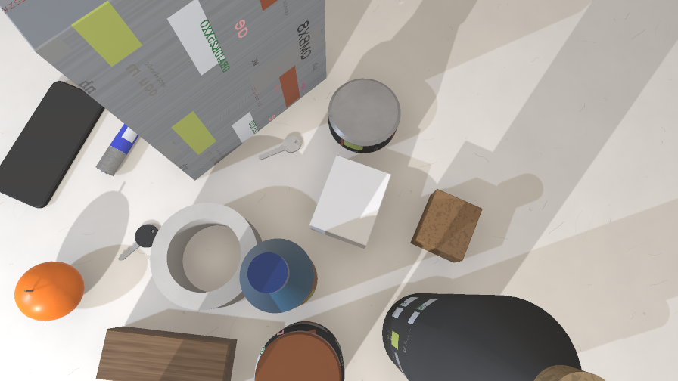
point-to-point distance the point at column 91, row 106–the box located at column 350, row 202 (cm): 33.7
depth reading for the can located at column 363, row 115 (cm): 49.0
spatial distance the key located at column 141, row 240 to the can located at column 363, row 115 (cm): 29.1
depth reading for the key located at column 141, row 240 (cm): 48.4
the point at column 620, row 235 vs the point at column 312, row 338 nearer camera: point at column 312, row 338
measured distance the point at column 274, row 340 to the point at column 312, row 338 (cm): 3.4
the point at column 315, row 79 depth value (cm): 51.7
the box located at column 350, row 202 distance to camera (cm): 46.6
